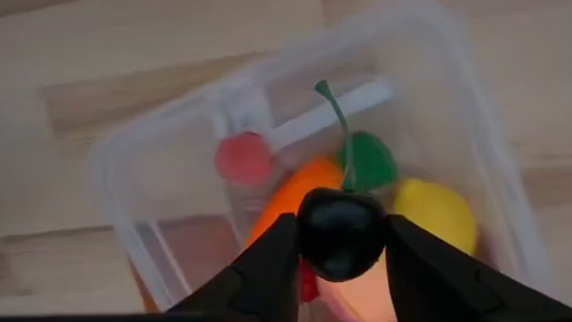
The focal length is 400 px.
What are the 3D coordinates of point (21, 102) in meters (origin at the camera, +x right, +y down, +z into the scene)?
(-0.161, -0.036, 0.253)

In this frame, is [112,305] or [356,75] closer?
[356,75]

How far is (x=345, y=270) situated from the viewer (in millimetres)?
104

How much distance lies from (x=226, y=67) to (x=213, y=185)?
72 millimetres

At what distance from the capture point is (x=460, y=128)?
0.744ft

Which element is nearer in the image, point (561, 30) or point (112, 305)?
point (561, 30)

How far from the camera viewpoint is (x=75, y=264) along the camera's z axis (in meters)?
0.280

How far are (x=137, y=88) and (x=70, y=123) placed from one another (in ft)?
0.164

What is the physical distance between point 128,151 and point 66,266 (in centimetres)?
9.9

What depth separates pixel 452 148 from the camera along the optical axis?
230 mm

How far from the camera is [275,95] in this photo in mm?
233

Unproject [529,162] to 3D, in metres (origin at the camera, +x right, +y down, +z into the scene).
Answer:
(0.142, 0.001, 0.227)

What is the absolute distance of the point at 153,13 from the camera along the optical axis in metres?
0.230

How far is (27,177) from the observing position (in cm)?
26.6

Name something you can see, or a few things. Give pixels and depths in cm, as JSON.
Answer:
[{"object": "small dark cherry", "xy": [340, 231], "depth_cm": 10.2}]

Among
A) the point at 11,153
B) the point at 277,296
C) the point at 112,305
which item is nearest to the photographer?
the point at 277,296

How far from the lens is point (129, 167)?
0.840 feet

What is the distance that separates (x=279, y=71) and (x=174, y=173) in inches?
3.57
